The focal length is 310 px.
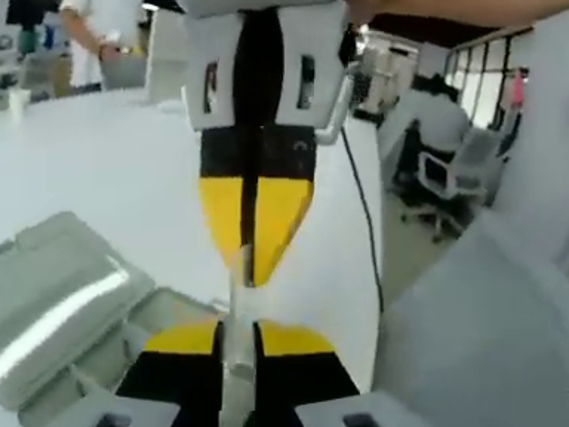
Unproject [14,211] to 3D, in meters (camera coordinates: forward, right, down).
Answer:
(0.318, -0.370, 0.006)

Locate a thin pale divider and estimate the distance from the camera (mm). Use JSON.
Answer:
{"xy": [240, 289], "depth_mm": 126}

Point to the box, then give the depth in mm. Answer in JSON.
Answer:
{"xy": [40, 304], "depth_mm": 175}

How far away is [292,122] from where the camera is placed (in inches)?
4.90

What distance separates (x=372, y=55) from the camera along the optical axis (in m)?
4.741

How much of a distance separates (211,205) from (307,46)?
0.080m

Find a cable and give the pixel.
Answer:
(366, 211)

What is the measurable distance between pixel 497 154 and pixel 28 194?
293.1 cm

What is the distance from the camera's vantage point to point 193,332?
0.316 ft

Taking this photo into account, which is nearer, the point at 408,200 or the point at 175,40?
the point at 175,40

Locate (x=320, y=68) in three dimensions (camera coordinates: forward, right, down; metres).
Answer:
(0.122, 0.017, -0.059)

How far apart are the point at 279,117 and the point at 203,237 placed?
0.296 meters

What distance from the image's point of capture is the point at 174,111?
0.984 meters

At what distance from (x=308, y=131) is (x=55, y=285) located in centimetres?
21.9

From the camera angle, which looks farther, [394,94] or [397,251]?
[394,94]

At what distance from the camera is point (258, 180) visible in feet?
0.416

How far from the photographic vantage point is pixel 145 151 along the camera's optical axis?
2.025 feet

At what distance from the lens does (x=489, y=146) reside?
215.7 cm

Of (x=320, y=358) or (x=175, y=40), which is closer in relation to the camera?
(x=320, y=358)

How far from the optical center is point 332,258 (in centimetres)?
41.9
